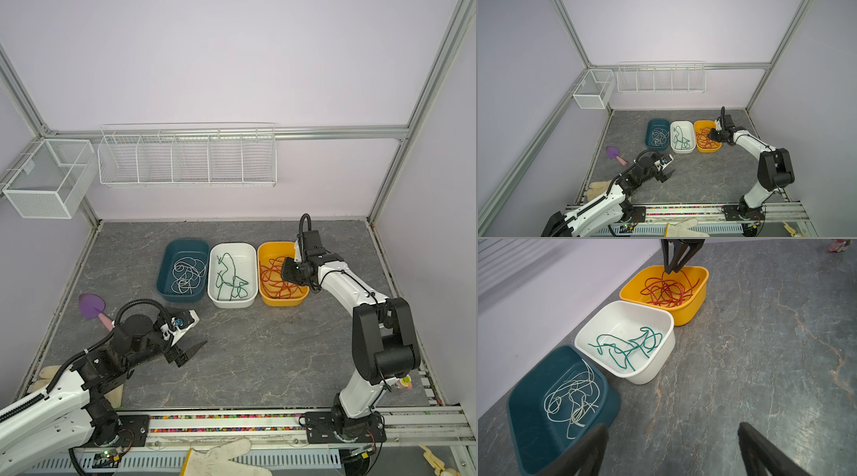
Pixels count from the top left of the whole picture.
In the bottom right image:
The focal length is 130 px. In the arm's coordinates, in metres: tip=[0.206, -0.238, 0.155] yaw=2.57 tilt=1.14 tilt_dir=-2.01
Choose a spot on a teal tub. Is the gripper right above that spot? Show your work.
Teal tub: at (529, 386)
Going straight down, the gripper lands at: (694, 450)
Error right in the picture: about -0.369 m
Error up in the picture: about 0.124 m
Picture right, in the arm's axes = (cos(yaw), sin(yaw)) = (cos(2.57), sin(2.57)) = (-0.841, 0.541)
Picture up, in the arm's axes = (-sin(yaw), cos(yaw)) = (-0.541, -0.841)
Move = error right * picture right + error up * picture up = -0.369 * (-0.841, 0.541) + 0.124 * (-0.541, -0.841) = (0.243, -0.304) m
New position = tip + move = (0.206, -0.238) + (0.243, -0.304) = (0.449, -0.542) m
Length of the move = sqrt(0.243^2 + (-0.304)^2) = 0.389 m
Lined up (within 0.02 m)? 0.389 >= 0.02, so no
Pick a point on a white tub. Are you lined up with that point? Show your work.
White tub: at (621, 310)
Going straight down, the gripper lands at: (694, 450)
Error right in the picture: about -0.168 m
Error up in the picture: about 0.321 m
Picture right, in the arm's axes = (cos(yaw), sin(yaw)) = (cos(2.57), sin(2.57)) = (-0.841, 0.541)
Picture up, in the arm's axes = (-sin(yaw), cos(yaw)) = (-0.541, -0.841)
Move = error right * picture right + error up * picture up = -0.168 * (-0.841, 0.541) + 0.321 * (-0.541, -0.841) = (-0.032, -0.361) m
New position = tip + move = (0.206, -0.238) + (-0.032, -0.361) = (0.174, -0.599) m
Length of the move = sqrt((-0.032)^2 + (-0.361)^2) = 0.362 m
Lined up (within 0.02 m)? 0.362 >= 0.02, so no
